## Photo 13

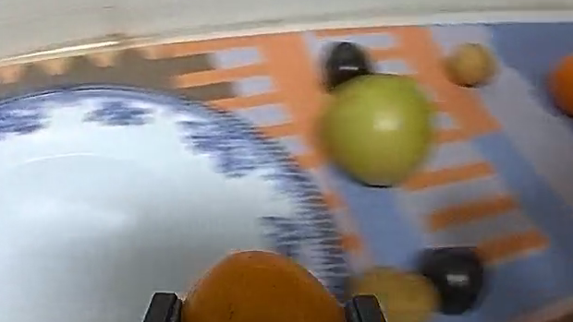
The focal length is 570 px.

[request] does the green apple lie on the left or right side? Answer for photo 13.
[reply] right
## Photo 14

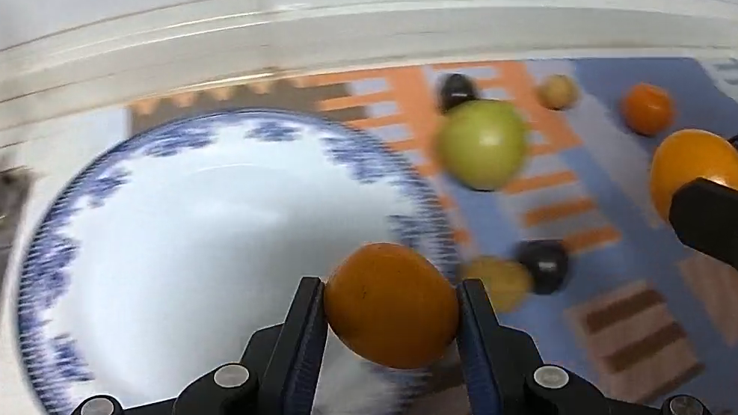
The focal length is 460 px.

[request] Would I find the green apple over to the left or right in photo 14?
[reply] right
